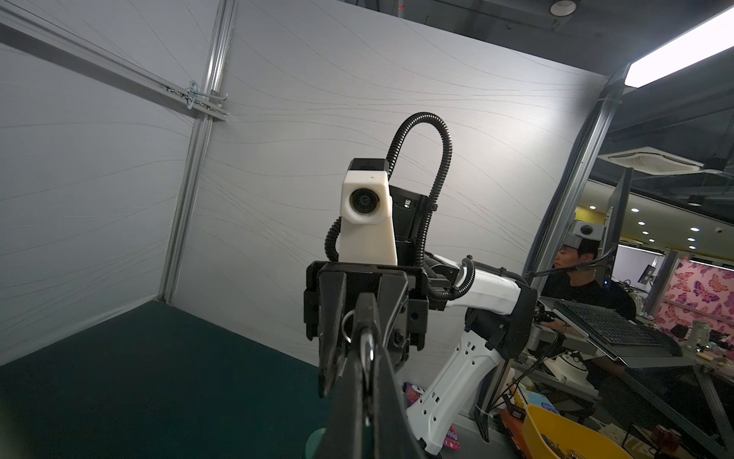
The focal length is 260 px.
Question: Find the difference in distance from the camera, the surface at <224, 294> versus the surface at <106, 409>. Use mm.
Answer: Close to 354 mm.

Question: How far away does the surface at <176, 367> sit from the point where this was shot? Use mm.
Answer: I'd say 591 mm.

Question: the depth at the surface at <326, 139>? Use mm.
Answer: Estimated at 741 mm.

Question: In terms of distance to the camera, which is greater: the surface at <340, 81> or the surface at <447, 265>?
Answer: It's the surface at <340, 81>.

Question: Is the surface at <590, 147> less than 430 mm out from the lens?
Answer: No.

